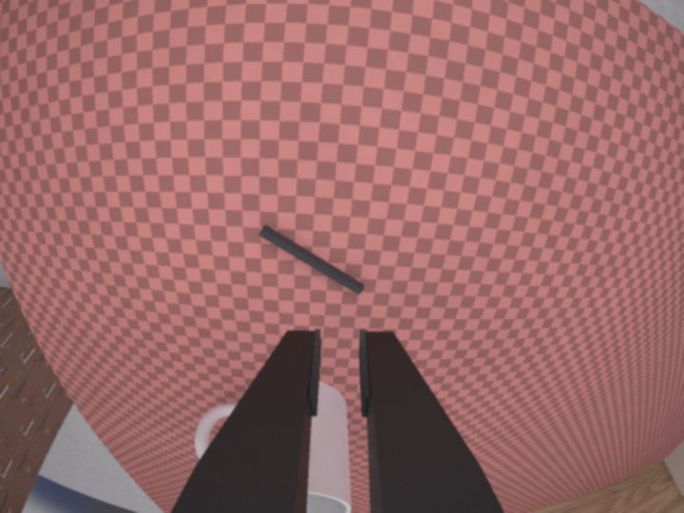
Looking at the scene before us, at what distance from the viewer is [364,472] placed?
342 millimetres

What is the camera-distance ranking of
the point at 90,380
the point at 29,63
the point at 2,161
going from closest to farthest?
1. the point at 29,63
2. the point at 2,161
3. the point at 90,380

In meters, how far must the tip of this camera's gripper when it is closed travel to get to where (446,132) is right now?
0.123

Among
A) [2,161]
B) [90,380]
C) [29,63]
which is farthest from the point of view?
[90,380]

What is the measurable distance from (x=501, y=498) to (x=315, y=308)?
529 millimetres

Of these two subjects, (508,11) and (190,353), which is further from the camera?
(190,353)

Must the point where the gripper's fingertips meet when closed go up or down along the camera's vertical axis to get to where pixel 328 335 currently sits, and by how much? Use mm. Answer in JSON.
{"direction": "down", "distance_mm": 30}

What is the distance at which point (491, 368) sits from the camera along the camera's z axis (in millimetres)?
256

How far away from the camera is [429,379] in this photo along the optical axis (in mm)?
258

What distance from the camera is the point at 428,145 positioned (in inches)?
6.61

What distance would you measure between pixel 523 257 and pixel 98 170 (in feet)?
0.889

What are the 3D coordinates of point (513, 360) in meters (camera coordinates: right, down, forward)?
(0.142, 0.086, 0.253)

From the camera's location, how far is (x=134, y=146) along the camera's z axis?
161mm

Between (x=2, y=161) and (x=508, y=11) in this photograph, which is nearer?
(x=508, y=11)

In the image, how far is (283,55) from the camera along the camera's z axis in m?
0.143

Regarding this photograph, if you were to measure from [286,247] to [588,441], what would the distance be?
0.517 meters

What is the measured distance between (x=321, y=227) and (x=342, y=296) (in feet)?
0.160

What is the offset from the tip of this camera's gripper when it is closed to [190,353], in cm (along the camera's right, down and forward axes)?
(-11.4, 5.0, 14.1)

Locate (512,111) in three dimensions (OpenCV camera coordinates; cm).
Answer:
(9.1, -7.7, 15.8)

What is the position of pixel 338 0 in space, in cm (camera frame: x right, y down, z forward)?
(-0.2, -12.0, 13.1)

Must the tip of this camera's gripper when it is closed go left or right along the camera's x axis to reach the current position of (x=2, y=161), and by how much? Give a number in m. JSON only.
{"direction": "left", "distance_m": 0.240}

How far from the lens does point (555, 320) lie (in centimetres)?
23.3

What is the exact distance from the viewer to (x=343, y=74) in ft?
0.490

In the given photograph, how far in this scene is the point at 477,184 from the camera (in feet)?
0.586

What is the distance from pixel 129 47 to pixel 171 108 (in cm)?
4.4

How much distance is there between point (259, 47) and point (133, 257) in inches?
5.88
